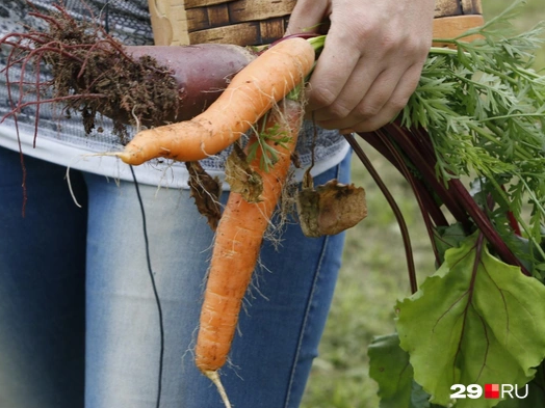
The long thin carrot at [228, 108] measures 2.7 cm across.
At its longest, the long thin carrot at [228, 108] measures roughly 13.0 cm.
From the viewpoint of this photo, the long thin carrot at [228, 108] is 76.0 cm away.
